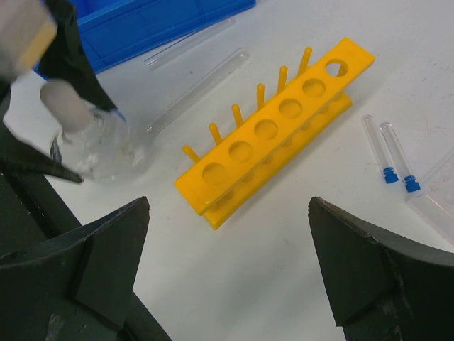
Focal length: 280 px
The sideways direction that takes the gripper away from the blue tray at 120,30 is right.
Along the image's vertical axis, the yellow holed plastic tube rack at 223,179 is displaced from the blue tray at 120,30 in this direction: down.
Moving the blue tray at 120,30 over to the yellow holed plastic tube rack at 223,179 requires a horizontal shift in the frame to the right.
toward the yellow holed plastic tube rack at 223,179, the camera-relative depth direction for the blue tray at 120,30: closer
